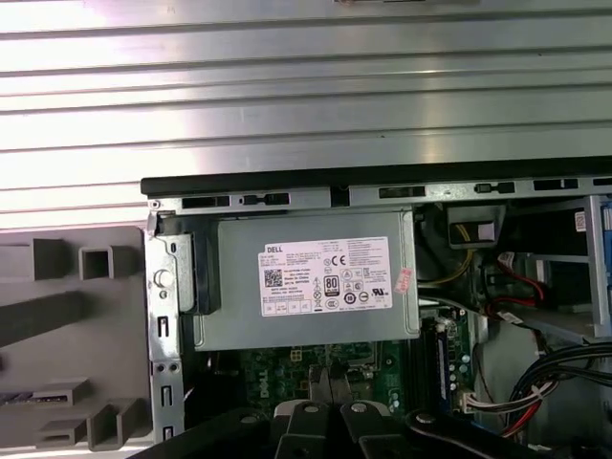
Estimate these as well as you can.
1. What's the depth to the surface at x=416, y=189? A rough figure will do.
About 22cm
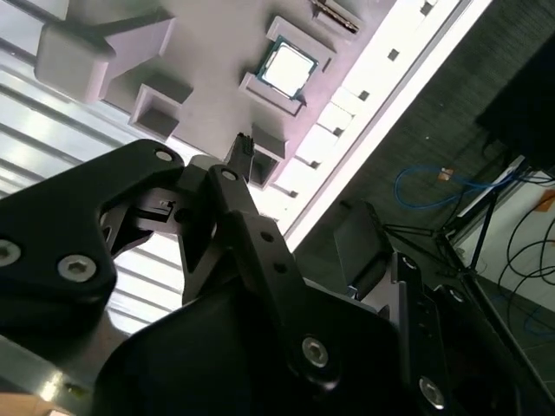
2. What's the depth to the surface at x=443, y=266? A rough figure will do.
About 151cm
